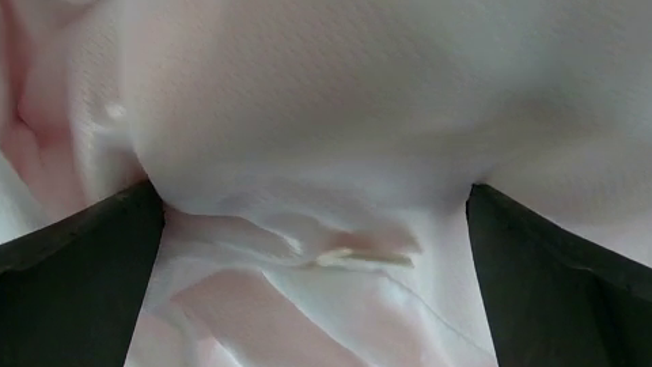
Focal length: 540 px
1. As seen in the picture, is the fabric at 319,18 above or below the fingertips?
Above.
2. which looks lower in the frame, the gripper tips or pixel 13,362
Pixel 13,362.
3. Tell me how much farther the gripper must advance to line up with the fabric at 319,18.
Approx. 0.011 metres.
